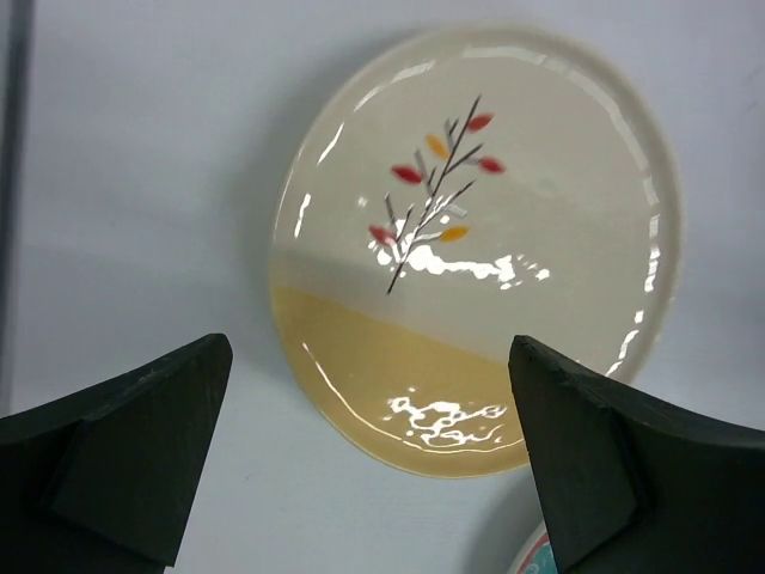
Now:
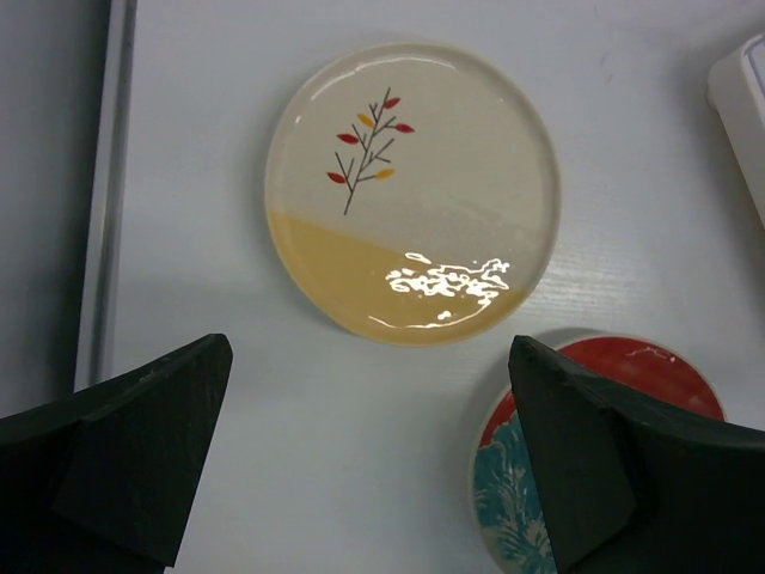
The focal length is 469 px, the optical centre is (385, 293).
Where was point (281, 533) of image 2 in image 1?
out of view
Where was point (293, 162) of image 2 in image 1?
[318, 205]
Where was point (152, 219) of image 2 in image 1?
[76, 267]
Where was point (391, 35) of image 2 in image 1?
[485, 3]
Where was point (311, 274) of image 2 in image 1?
[332, 383]
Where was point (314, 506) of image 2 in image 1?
out of view
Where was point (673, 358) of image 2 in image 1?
hidden
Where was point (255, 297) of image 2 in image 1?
[238, 390]
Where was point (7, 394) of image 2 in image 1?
out of view
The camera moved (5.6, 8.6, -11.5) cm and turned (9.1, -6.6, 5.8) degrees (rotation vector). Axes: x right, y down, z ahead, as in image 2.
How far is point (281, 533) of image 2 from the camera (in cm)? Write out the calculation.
Match in image 1: out of view, so can't triangulate
Depth by eye ≈ 34.8 cm
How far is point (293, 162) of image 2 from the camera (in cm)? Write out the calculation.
Match in image 1: (318, 205)
Lens distortion: small
Without the rotation = (318, 205) rotated by (-9.1, 6.6, -5.8) degrees = (369, 285)
Disparity in y = 285 − 162 = 123 px
Pixels from centre = 285 − 293 = -8 px
Depth = (focal length × move down − pixels from centre × move ahead) / disparity = (469 × 8.6 − (-8) × (-11.5)) / 123 = (4033.4 − 92) / 123 = 3941.4 / 123 = 32.0 cm
